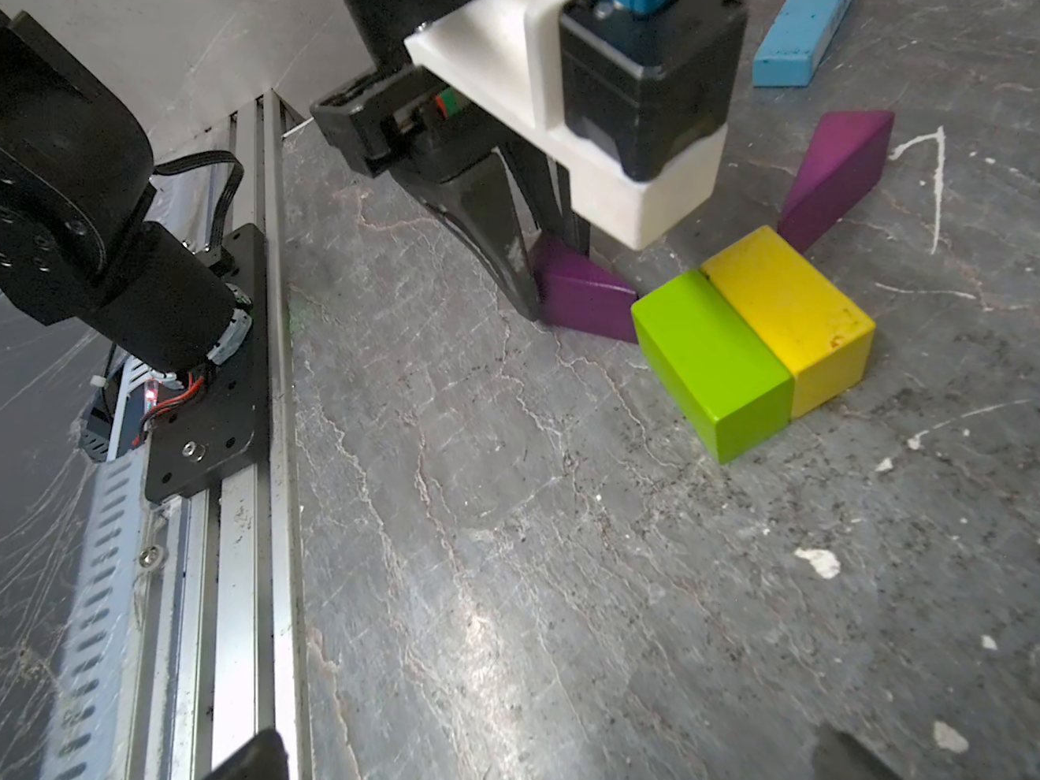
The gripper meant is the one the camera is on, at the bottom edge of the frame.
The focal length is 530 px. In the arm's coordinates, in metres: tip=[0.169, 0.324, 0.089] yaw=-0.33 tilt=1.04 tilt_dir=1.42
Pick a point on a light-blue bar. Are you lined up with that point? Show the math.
Light-blue bar: at (807, 27)
Going straight down, the gripper lands at: (638, 772)
Offset right in the picture: about 0.113 m
Offset up in the picture: about 0.305 m
Picture right, in the arm's axes = (cos(yaw), sin(yaw)) = (cos(-0.33), sin(-0.33)) = (0.946, -0.324)
Picture up, in the arm's axes = (-sin(yaw), cos(yaw)) = (0.324, 0.946)
Move = offset right * picture right + offset up * picture up = 0.113 * (0.946, -0.324) + 0.305 * (0.324, 0.946) = (0.206, 0.252) m
New position = tip + move = (0.169, 0.324) + (0.206, 0.252) = (0.375, 0.576) m
Length of the move = sqrt(0.206^2 + 0.252^2) = 0.325 m
Lined up (within 0.02 m)? 0.325 >= 0.02, so no
